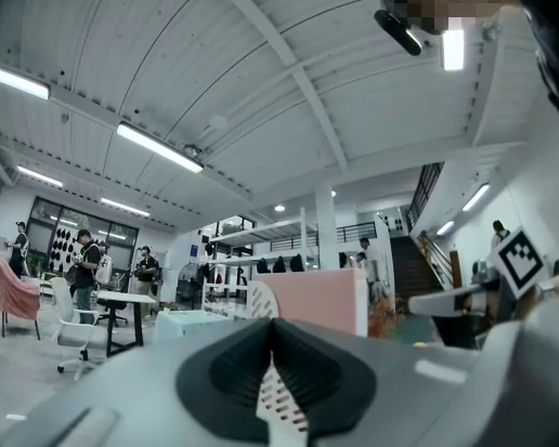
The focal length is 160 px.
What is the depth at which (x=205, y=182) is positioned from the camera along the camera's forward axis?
297.7 centimetres

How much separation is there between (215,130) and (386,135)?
230.8 cm

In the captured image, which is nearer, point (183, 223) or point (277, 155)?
point (277, 155)

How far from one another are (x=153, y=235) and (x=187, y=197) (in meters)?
2.263

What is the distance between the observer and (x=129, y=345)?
132.0 cm

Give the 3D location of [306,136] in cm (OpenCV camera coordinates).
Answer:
(36.5, -117.1, 209.2)

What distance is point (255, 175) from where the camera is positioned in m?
2.871

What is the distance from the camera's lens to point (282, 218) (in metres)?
6.202

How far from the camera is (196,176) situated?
2.797 meters

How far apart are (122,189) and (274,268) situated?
12.765 feet

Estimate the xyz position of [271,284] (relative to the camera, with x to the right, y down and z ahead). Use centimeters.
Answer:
(-1.6, 12.9, 33.2)

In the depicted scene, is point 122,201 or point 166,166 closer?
point 166,166

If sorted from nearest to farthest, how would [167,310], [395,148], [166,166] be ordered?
1. [167,310]
2. [395,148]
3. [166,166]

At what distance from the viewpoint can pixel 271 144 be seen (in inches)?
86.97

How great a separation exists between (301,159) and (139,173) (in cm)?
302.6

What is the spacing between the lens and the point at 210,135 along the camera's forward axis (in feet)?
6.504

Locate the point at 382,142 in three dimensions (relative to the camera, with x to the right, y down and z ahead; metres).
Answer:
(1.499, -1.192, 2.078)

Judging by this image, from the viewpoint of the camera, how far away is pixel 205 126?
183.1 centimetres

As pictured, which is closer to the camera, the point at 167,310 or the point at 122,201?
the point at 167,310

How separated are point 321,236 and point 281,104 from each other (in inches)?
68.81

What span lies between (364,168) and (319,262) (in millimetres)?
1574

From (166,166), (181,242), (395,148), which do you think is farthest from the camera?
(181,242)

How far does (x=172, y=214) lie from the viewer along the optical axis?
4.164 m
